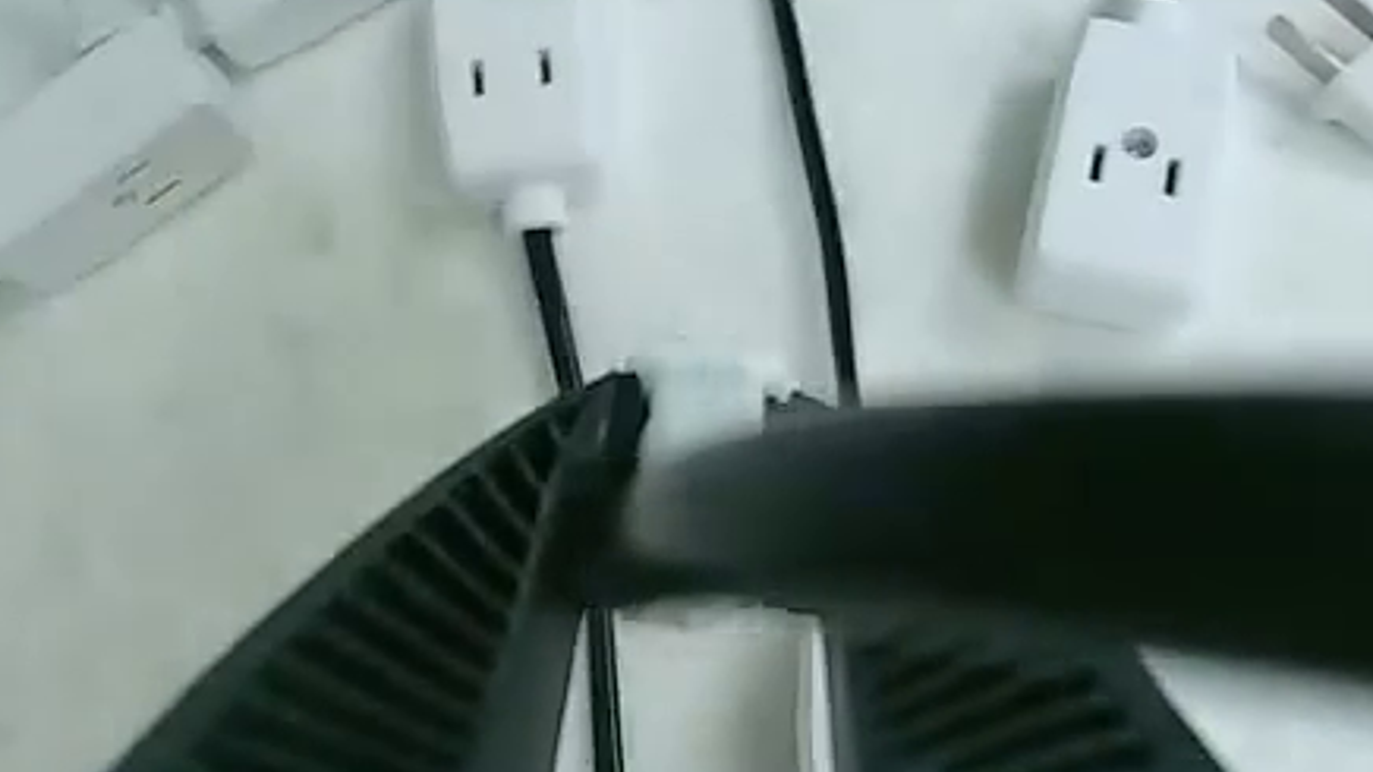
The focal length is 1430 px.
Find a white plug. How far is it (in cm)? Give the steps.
Pixel: (1125, 200)
Opposite edges: (1050, 144), (1219, 178)
Size in the image = sqrt((1219 - 1050)^2 + (178 - 144)^2) = 172 px
True size: about 2.7 cm
Depth = focal length * true size / size in the image = 1430 * 2.7 / 172 = 22.4 cm
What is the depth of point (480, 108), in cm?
24.6
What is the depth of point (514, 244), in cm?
25.5
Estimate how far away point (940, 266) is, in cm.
24.6
